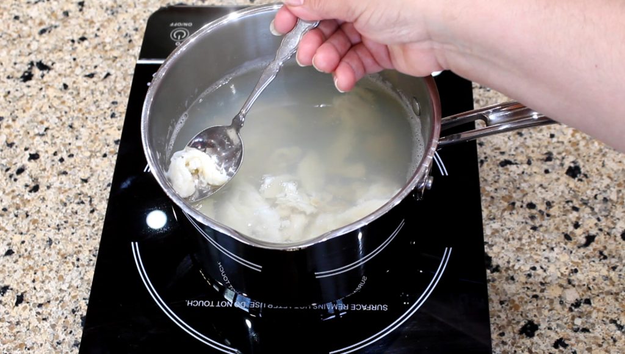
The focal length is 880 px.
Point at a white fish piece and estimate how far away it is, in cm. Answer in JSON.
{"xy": [193, 171], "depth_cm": 54.8}
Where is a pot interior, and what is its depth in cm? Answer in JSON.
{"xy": [229, 83], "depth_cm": 62.3}
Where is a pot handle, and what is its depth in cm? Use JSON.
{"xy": [493, 122], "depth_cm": 51.4}
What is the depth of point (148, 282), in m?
0.542
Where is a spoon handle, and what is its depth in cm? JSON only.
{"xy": [274, 66], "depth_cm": 57.4}
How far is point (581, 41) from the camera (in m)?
0.473
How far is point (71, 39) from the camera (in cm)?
66.3
